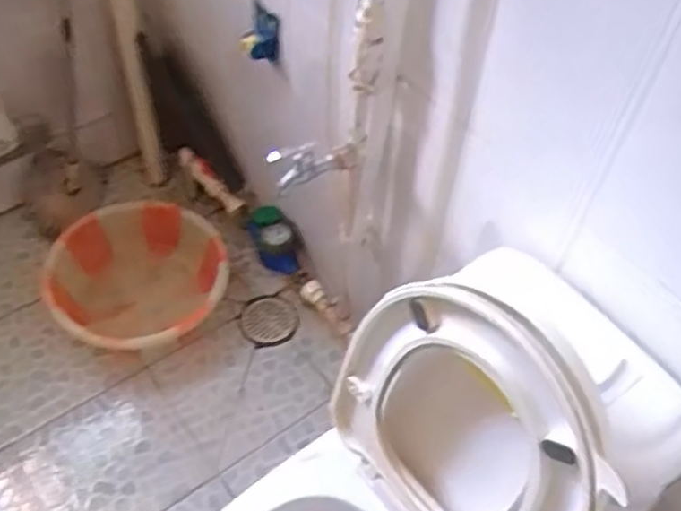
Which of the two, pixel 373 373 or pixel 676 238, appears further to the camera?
pixel 373 373

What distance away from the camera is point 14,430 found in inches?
57.39

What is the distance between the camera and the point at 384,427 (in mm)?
907

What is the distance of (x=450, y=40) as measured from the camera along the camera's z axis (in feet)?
3.092

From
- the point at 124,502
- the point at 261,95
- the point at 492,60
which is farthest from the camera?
the point at 261,95

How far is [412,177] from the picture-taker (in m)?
1.168

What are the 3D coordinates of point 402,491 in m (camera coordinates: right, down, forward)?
(0.084, 0.317, 0.944)

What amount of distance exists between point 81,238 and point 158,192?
0.343 m

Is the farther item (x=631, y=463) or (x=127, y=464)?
(x=127, y=464)

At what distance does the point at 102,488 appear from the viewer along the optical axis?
1.414 m

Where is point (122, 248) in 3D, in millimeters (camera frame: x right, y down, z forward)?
(-503, -15, 1618)

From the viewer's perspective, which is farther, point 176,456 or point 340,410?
point 176,456

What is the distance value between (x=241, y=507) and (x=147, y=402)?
0.605 meters

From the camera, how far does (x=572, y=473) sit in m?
0.665

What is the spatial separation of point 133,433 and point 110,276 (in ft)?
1.223

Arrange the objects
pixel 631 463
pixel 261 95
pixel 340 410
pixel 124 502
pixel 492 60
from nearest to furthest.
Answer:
pixel 631 463, pixel 492 60, pixel 340 410, pixel 124 502, pixel 261 95

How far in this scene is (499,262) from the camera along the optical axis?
92.0 cm

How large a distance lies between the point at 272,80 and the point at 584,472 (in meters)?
1.050

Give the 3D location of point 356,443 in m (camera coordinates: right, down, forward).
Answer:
(0.022, 0.265, 0.990)

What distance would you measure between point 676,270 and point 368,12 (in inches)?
19.64

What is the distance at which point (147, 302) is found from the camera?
1614 mm

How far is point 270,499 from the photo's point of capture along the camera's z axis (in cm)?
98.9

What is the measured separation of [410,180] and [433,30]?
294 mm
